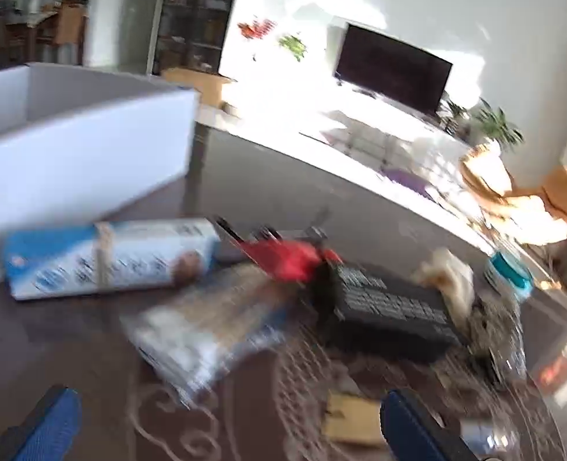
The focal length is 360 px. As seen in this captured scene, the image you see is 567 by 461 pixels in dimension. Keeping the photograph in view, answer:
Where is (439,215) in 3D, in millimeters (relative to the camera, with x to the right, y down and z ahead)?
(949, -119, 2041)

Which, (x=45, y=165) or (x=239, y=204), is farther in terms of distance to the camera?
(x=239, y=204)

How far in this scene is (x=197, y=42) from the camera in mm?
2893

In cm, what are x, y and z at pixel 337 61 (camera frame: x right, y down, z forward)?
(46.9, -135.2, 263.2)

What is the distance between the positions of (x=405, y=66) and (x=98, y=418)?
2907 mm

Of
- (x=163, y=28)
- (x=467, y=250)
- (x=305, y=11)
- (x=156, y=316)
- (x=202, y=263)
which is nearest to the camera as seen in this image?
(x=156, y=316)

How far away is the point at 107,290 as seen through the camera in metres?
0.18

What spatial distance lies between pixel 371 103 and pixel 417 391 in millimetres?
2613

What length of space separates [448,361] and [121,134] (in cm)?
29.9

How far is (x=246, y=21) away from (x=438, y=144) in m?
1.85

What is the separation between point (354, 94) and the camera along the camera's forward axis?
2.56m

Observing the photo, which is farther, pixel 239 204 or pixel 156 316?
pixel 239 204

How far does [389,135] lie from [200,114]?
138.4 cm

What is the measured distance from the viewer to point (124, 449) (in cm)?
12.4

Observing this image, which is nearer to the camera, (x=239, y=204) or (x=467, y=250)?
(x=239, y=204)

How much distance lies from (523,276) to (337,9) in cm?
284.7

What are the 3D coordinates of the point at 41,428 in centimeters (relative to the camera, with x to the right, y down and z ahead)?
(-6.1, 4.9, 6.5)

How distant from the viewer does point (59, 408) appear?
78 millimetres

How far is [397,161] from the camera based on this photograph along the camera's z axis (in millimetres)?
2583

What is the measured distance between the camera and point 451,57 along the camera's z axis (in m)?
2.35

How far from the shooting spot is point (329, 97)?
2.65 metres

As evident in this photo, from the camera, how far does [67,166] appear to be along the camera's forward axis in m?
0.20

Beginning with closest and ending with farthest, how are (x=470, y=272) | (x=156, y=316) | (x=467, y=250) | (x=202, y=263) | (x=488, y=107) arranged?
1. (x=156, y=316)
2. (x=202, y=263)
3. (x=470, y=272)
4. (x=467, y=250)
5. (x=488, y=107)
